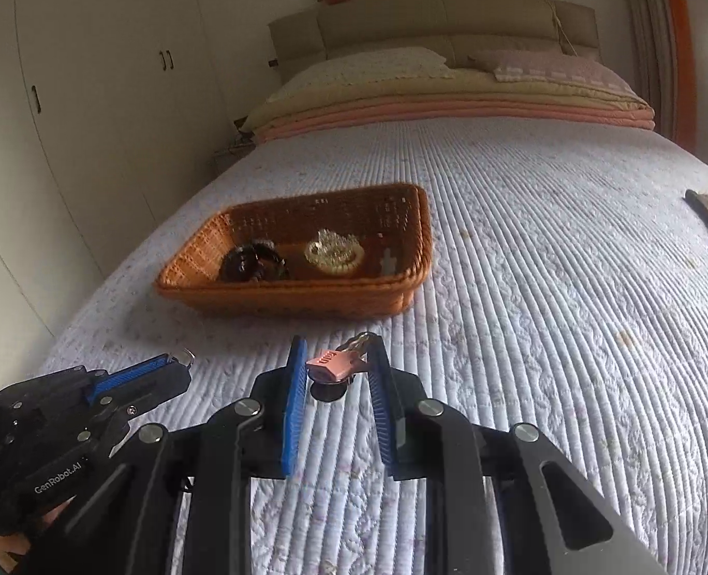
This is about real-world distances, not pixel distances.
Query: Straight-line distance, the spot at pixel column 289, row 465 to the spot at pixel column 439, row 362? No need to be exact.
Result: 20 centimetres
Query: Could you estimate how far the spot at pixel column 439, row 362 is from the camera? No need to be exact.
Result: 25 centimetres
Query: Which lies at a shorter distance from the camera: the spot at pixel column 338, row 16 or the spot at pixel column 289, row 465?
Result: the spot at pixel column 289, row 465
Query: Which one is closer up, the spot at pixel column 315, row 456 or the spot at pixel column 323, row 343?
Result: the spot at pixel column 315, row 456
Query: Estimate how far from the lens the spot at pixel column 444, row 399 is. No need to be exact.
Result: 22 centimetres
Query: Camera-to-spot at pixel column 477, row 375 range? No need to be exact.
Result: 23 centimetres
